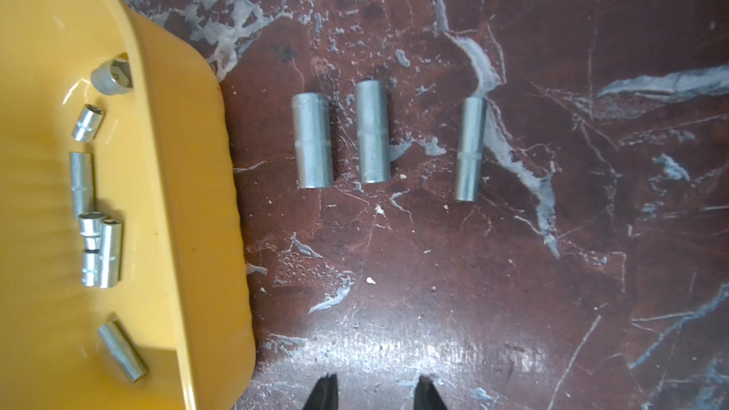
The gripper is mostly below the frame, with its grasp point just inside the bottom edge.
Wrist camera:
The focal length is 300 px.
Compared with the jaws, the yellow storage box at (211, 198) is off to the left.
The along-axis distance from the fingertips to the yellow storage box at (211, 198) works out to 9 cm.
